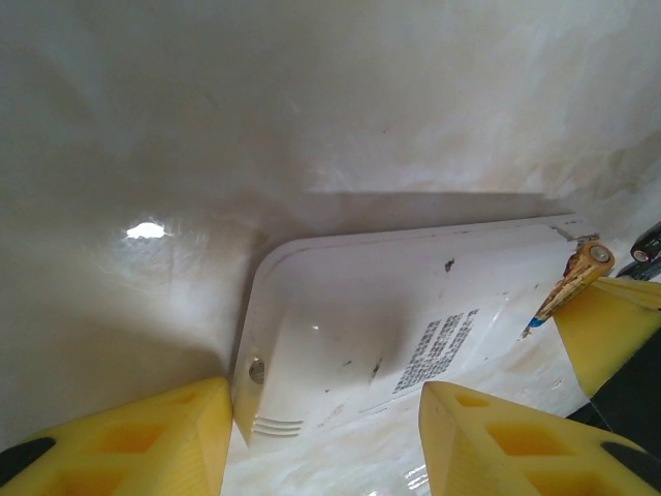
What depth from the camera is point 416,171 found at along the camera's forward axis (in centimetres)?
8.9

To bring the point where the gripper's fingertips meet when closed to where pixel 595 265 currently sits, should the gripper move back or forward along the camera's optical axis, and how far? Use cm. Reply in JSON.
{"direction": "forward", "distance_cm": 3.3}

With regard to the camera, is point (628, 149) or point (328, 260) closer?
point (328, 260)

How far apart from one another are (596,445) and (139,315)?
7.9 cm

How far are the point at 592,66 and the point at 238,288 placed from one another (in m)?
0.101

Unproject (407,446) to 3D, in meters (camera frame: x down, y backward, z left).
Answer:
(0.097, -0.200, -0.042)

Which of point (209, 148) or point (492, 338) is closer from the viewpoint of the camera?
point (209, 148)

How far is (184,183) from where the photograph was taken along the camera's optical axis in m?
0.064

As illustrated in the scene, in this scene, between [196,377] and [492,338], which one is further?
[492,338]

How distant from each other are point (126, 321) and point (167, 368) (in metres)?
0.017

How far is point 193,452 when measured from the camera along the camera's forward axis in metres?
0.068

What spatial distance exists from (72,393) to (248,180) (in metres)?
0.053

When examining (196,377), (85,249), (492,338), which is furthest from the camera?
(492,338)

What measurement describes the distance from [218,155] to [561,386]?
340 mm

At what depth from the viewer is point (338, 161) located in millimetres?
77

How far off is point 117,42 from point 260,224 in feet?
0.120

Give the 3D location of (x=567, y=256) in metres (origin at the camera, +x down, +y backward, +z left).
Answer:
(0.002, -0.120, -0.073)

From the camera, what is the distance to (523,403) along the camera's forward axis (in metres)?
0.275

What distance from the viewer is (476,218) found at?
11.2cm

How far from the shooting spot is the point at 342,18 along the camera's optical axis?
2.41 inches

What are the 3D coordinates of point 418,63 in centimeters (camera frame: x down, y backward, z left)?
(-3.4, -7.3, -1.7)

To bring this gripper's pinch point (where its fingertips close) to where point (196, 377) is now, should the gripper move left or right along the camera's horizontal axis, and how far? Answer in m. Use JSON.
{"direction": "left", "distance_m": 0.029}

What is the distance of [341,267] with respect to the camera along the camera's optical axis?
0.075 m

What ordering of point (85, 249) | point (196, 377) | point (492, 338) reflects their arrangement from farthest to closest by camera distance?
point (492, 338)
point (196, 377)
point (85, 249)

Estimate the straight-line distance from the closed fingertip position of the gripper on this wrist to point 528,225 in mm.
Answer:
77

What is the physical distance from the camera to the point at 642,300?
0.418 ft

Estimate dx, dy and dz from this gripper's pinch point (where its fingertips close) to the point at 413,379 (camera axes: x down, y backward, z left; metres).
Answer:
(-0.001, -0.012, -0.023)
